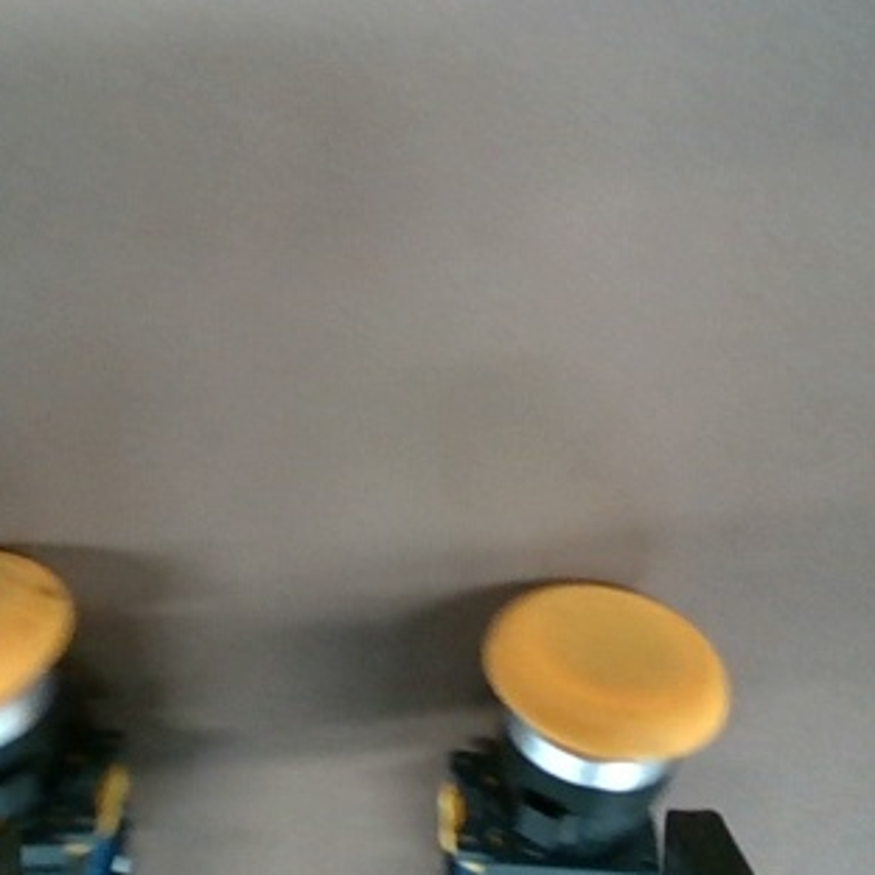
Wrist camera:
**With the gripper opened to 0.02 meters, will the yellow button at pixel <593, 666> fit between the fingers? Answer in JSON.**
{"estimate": false}

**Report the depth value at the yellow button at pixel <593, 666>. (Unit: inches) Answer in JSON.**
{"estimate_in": 6.8}

